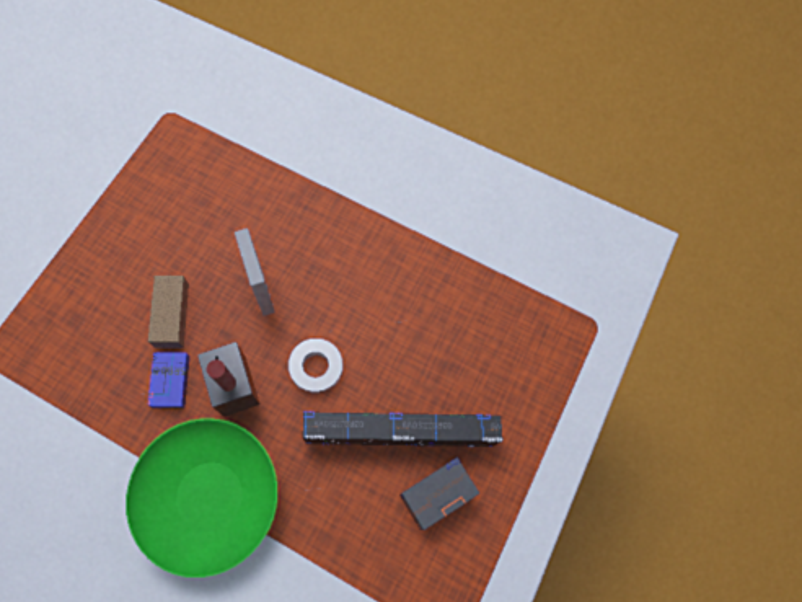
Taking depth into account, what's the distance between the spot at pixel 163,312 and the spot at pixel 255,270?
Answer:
Approximately 14.2 cm
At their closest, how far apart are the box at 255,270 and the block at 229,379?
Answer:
Approximately 5.4 cm
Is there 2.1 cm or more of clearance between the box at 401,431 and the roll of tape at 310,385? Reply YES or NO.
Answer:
YES
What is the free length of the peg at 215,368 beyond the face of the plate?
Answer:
Approximately 6.7 cm
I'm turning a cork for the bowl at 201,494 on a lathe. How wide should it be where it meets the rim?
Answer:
Approximately 15.5 cm
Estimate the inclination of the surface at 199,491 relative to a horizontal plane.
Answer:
Approximately 0°
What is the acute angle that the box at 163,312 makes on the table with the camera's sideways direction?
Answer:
Approximately 88°
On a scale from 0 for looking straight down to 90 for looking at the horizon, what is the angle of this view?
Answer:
Approximately 20°
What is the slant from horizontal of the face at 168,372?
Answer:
Approximately 0°
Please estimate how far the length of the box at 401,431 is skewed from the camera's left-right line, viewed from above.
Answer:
Approximately 1°
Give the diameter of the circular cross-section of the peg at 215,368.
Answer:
Approximately 1.8 cm
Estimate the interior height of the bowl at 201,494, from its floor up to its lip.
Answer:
Approximately 3.9 cm
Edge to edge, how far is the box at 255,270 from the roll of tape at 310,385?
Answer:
Approximately 5.6 cm
